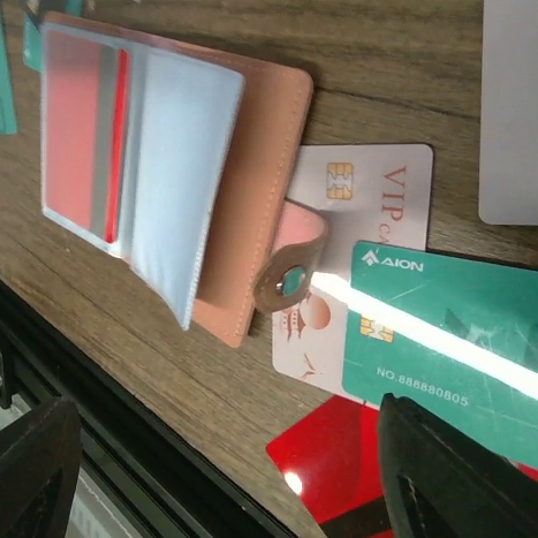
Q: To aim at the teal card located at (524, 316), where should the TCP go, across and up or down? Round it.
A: Lining the jaws up with the teal card located at (524, 316) requires a translation of 8 centimetres to the right and 1 centimetre up.
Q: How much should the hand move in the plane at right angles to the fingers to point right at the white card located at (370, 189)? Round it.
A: Aligning the claw with the white card located at (370, 189) in the gripper frame takes 4 centimetres to the right and 3 centimetres up.
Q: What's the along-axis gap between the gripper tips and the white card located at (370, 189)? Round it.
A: The forward distance from the fingertips along the gripper's pointing direction to the white card located at (370, 189) is 6 centimetres.
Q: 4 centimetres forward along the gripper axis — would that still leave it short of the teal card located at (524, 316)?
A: no
